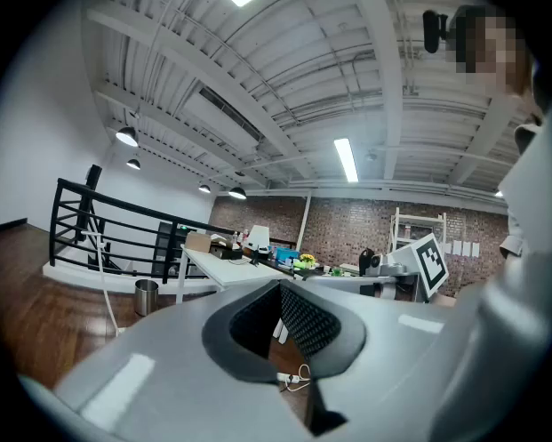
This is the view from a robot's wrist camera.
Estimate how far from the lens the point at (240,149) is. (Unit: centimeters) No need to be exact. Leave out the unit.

275

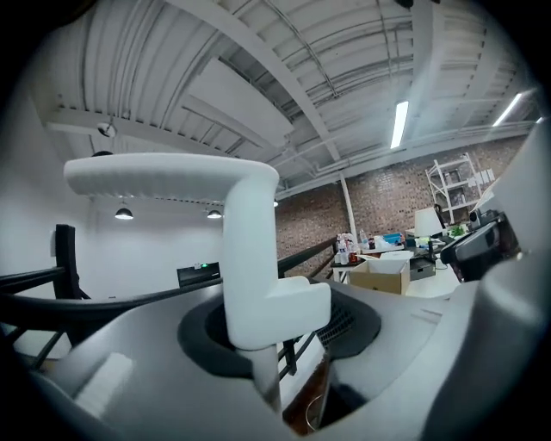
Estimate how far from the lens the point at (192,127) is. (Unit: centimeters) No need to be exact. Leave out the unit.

171

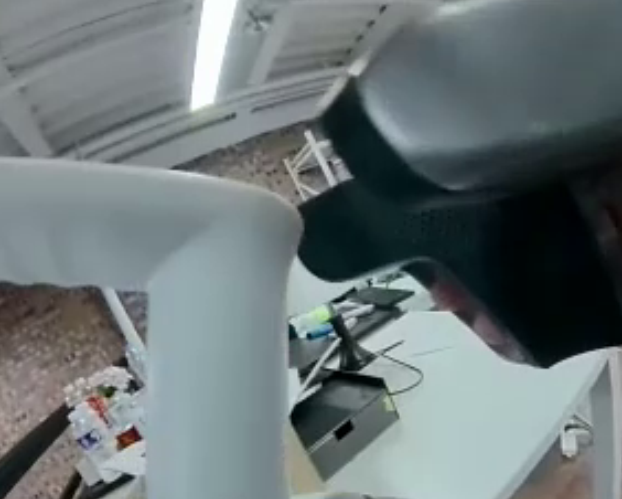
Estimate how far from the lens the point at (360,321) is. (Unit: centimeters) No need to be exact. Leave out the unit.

117

